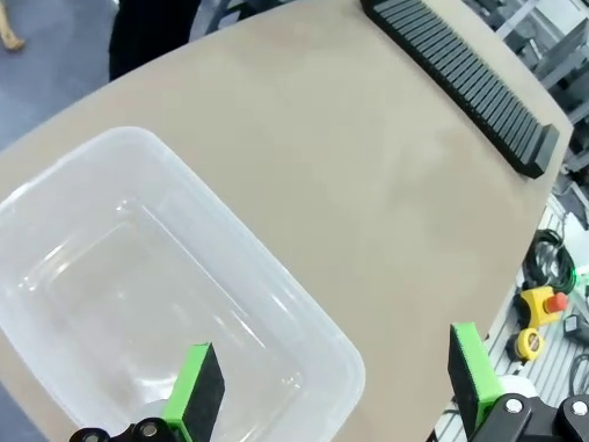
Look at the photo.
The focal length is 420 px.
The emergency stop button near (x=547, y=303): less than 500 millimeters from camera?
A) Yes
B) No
B)
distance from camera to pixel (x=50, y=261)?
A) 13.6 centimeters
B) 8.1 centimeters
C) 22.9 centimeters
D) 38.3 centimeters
D)
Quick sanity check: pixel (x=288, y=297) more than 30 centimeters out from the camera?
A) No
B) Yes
B)
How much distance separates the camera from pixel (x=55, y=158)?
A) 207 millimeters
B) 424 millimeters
B)
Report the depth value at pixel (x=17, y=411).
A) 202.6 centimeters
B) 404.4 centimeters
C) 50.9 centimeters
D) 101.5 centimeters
D)
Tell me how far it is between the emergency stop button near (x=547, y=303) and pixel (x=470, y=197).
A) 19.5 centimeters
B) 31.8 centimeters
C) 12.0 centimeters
B)
